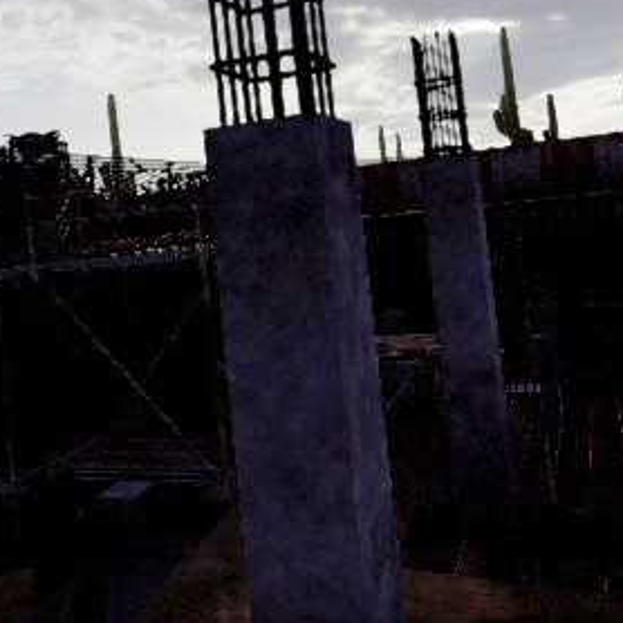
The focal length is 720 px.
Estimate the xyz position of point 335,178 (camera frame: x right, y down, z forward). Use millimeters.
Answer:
(130, -695, 3562)

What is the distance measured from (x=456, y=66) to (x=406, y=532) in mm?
5613

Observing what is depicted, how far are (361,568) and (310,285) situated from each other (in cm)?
133

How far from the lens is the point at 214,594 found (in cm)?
766

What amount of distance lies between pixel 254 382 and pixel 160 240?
65.3 feet

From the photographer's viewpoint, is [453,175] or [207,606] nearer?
[207,606]

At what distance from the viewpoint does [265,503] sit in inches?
148

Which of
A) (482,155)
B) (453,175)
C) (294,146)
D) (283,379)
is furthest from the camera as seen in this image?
(482,155)

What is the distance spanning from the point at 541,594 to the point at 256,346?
4.64 meters

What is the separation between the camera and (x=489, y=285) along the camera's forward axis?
332 inches

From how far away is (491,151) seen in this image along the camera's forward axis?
94.7 ft

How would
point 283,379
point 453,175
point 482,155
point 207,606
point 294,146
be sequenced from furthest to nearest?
1. point 482,155
2. point 453,175
3. point 207,606
4. point 283,379
5. point 294,146

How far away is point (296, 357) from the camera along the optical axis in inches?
140

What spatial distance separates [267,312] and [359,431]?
0.74 m

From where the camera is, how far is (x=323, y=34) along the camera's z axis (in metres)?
3.75

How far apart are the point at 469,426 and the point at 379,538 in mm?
4792

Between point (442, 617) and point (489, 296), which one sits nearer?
point (442, 617)

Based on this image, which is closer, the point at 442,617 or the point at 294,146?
the point at 294,146

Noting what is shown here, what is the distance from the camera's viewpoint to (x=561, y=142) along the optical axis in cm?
2784

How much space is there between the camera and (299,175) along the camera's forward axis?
3401mm

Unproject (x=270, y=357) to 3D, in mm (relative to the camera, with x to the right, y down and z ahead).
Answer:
(-191, 190, 3614)

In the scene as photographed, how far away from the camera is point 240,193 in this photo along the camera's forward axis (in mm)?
3527

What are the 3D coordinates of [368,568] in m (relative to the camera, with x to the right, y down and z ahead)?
(0.29, 1.17, 3.70)
